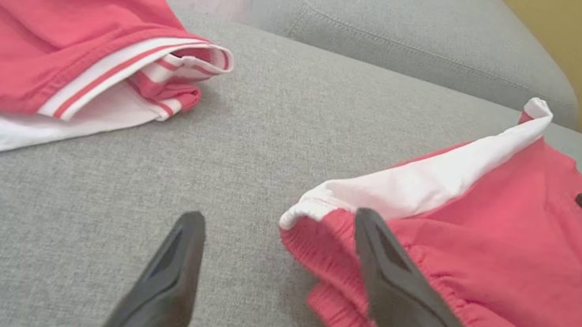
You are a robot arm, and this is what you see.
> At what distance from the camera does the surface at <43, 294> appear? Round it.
~14 centimetres
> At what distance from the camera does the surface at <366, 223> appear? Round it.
~10 centimetres
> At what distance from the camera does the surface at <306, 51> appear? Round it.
~36 centimetres
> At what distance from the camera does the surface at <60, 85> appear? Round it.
~19 centimetres
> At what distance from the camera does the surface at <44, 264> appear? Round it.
~15 centimetres
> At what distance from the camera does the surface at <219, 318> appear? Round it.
~16 centimetres
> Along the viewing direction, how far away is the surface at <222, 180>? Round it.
~21 centimetres
